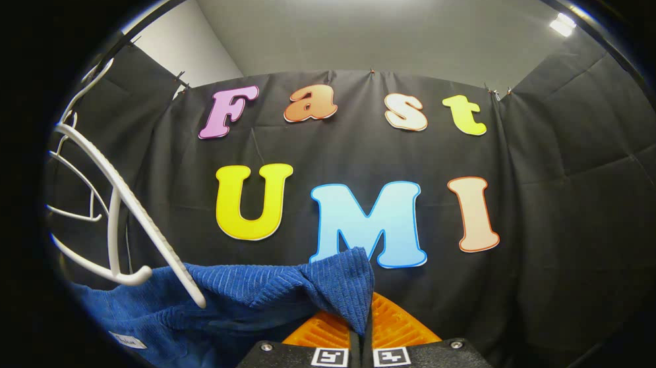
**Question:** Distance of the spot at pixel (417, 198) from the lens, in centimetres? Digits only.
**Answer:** 64.7

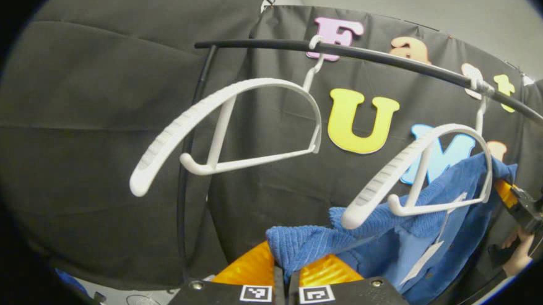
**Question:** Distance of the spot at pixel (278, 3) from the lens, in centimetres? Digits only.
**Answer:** 112.8

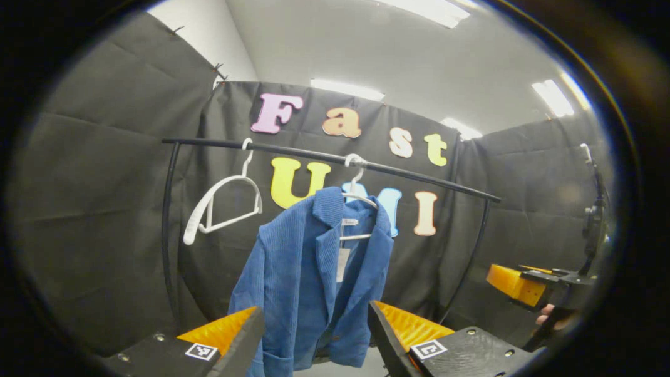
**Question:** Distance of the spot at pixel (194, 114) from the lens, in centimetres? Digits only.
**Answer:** 97.6

